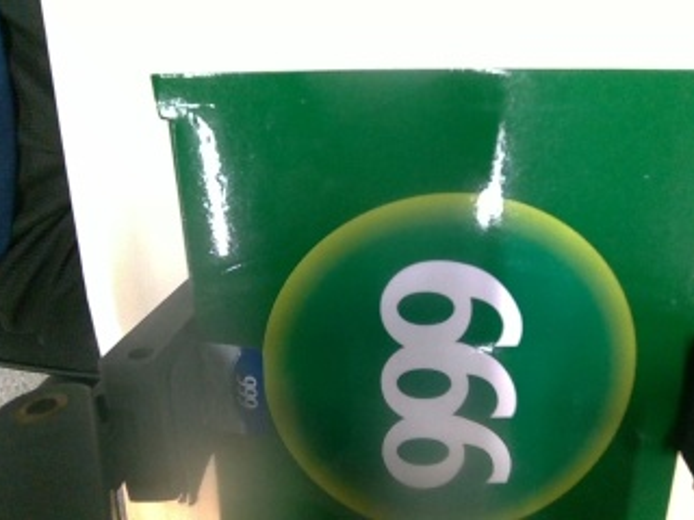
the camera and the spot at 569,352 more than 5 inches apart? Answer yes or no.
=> no
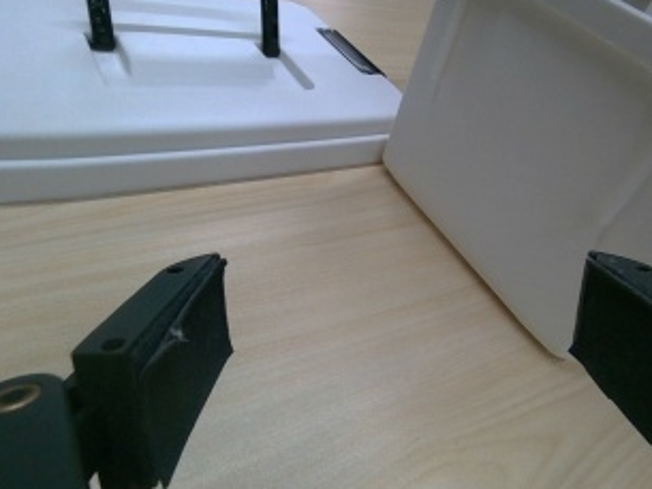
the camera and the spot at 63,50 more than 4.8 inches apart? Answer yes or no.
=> yes
